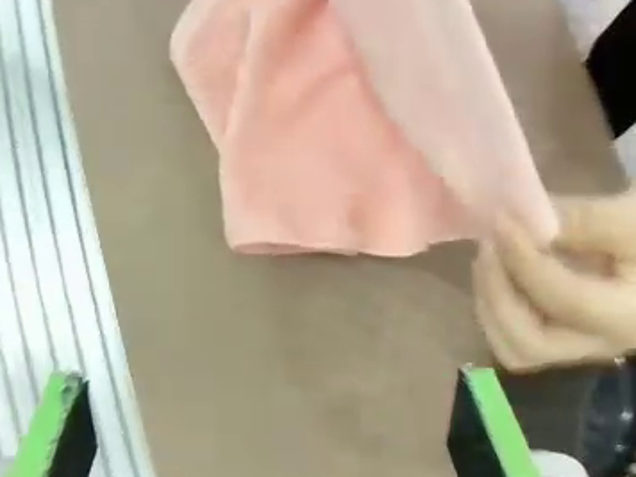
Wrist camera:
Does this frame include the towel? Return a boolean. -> true
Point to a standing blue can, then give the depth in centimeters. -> not in the image
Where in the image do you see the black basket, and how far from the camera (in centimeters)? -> can't see any black basket
